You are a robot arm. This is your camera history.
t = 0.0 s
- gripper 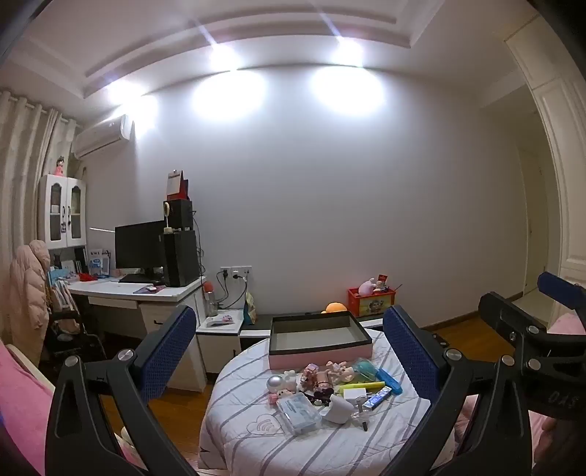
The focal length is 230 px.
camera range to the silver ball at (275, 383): 0.42 m
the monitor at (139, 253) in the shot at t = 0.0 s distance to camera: 1.51 m
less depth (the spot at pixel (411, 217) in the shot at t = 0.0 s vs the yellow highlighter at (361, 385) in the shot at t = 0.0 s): The yellow highlighter at (361, 385) in the shot at t = 0.0 s
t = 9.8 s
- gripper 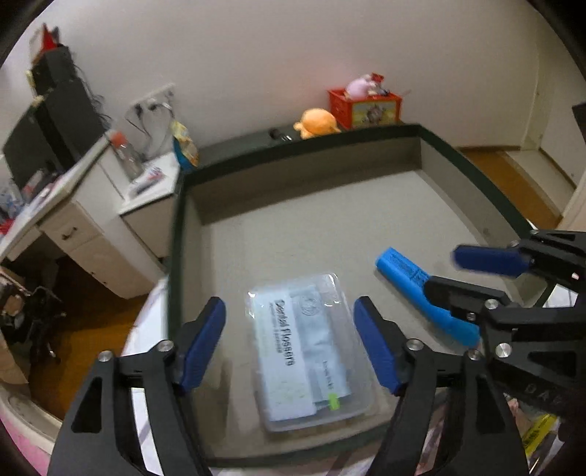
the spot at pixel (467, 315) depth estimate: 0.08 m
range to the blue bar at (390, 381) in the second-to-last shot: 0.40 m
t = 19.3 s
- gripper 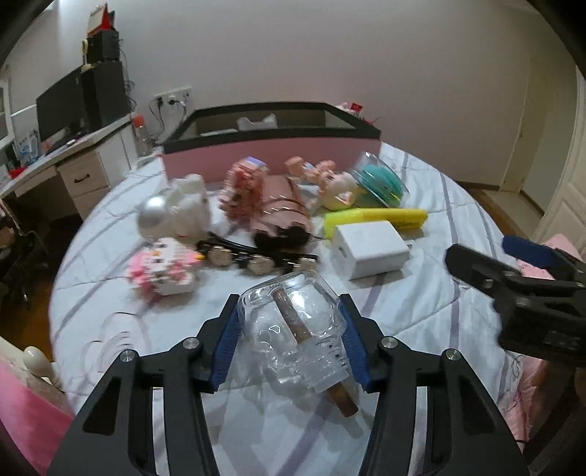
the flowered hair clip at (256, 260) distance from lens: 0.15 m
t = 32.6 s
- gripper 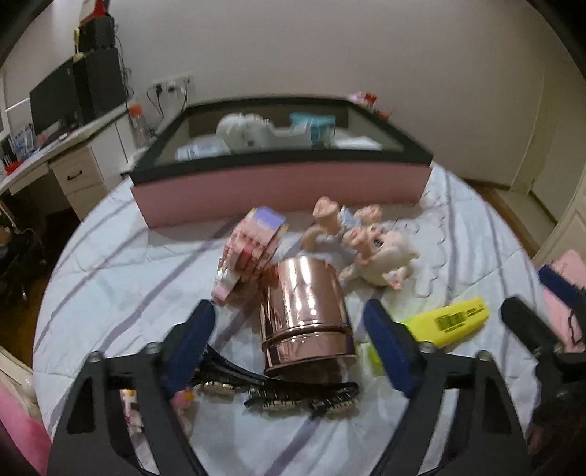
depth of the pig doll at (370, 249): 0.13 m
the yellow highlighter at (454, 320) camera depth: 0.11 m
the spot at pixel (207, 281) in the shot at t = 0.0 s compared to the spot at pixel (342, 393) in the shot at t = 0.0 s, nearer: The spot at pixel (342, 393) in the shot at t = 0.0 s
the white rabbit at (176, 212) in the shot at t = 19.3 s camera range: 0.15 m
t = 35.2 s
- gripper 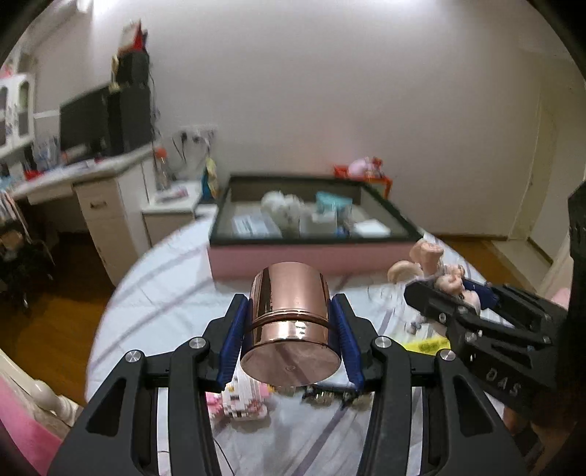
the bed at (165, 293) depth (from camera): 0.23 m
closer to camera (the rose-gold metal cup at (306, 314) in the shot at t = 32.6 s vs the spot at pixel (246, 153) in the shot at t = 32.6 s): The rose-gold metal cup at (306, 314) in the shot at t = 32.6 s
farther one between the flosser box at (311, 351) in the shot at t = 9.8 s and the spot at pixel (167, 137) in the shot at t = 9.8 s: The spot at pixel (167, 137) in the shot at t = 9.8 s
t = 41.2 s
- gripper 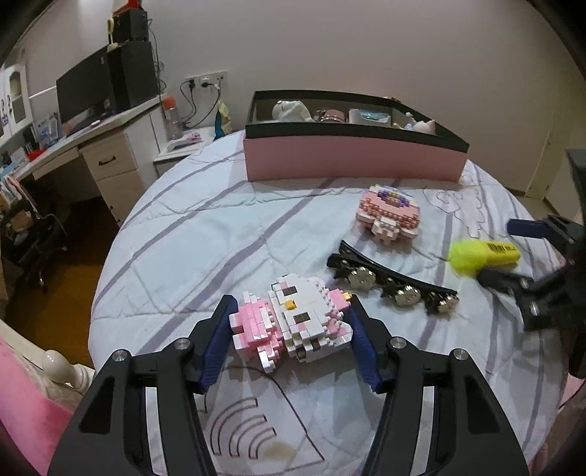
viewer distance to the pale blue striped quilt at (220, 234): 0.17 m
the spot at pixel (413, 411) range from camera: 0.04 m
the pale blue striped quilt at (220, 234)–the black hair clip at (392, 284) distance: 0.12 m
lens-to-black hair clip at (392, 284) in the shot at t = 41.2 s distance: 0.12 m
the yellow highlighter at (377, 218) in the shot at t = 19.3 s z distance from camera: 0.18 m
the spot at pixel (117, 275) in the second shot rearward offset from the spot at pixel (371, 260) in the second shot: 0.67 m
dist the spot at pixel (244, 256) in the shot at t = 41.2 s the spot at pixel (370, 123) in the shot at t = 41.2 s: 0.21 m
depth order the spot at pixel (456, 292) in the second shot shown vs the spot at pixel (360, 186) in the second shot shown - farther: The spot at pixel (360, 186) in the second shot shown
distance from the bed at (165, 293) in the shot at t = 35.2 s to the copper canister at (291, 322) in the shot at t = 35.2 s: 0.21 m
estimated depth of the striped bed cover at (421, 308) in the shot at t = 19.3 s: 0.13 m
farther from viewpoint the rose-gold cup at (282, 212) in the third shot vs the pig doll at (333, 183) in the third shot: The pig doll
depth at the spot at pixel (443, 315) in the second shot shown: 0.12 m
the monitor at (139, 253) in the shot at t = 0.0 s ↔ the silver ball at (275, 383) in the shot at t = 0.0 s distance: 1.60 m
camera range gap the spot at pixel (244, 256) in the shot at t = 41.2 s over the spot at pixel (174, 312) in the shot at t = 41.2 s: 0.03 m
